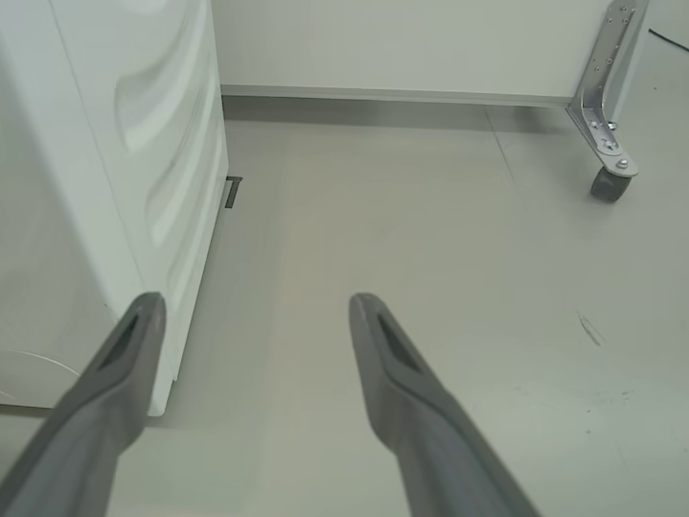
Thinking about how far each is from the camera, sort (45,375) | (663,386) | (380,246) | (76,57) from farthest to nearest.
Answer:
(380,246) → (663,386) → (45,375) → (76,57)

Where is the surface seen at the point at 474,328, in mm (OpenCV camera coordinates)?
(147, 83, 589)

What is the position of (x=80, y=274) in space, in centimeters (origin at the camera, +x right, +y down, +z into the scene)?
(-17.3, 0.9, 28.4)

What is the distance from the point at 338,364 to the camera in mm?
531

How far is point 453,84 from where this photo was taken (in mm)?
852

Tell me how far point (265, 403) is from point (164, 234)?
0.205 meters

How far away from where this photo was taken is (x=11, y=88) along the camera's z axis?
20.1cm

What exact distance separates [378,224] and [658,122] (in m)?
0.620

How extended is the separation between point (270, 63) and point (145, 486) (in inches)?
26.84

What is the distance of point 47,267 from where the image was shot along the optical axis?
0.276m

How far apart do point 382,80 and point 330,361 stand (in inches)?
20.34

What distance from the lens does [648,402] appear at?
53.1 cm

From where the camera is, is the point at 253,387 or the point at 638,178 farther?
the point at 638,178

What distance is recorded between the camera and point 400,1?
2.500ft

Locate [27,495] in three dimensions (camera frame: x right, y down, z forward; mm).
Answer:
(-42, 32, 53)

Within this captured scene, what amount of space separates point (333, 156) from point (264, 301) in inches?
14.45

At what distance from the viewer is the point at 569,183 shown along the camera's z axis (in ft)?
2.732

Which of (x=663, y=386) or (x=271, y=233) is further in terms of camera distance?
(x=271, y=233)

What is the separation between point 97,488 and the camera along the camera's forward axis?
0.207ft

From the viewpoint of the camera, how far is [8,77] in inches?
7.80

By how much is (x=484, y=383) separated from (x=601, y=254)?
0.949 feet

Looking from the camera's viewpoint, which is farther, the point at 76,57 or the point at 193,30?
the point at 193,30

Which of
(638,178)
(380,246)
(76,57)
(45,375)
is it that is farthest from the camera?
(638,178)
